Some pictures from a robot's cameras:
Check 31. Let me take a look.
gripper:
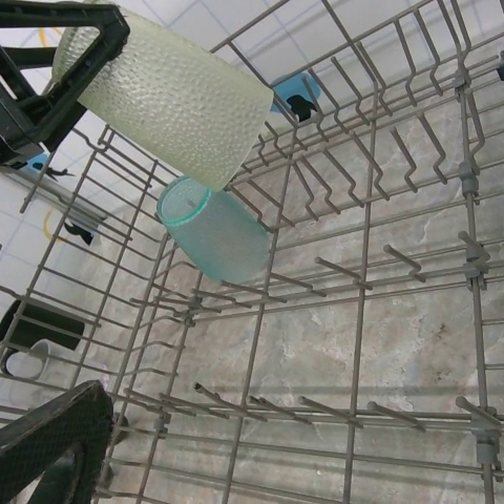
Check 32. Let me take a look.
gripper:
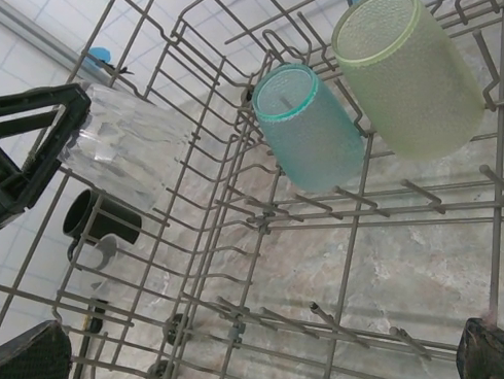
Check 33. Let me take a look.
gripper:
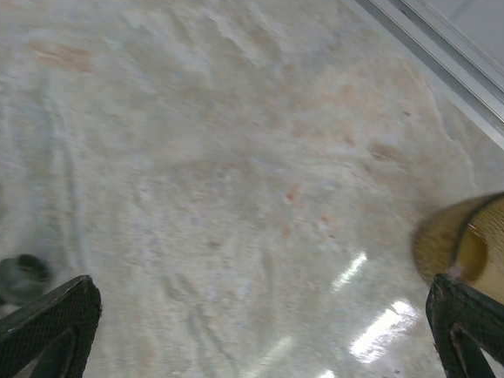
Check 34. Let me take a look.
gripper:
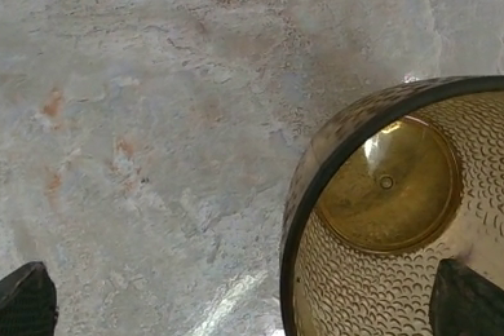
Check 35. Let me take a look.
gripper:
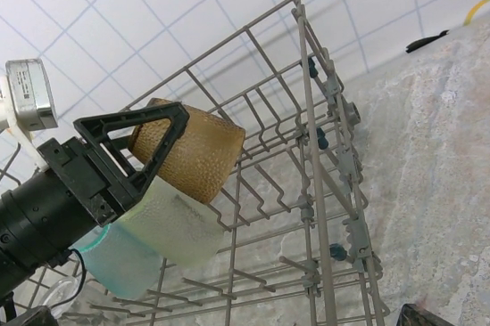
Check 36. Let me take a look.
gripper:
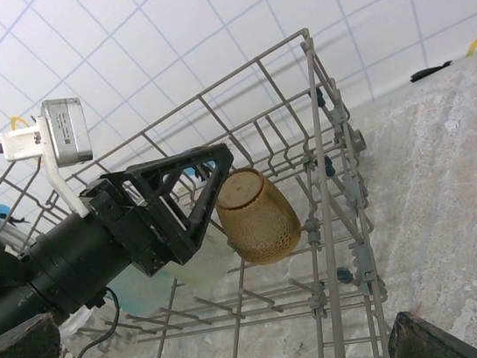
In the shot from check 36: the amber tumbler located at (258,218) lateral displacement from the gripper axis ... Right by 1.3 in.
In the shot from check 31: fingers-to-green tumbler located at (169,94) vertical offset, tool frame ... Up by 2.1 in.
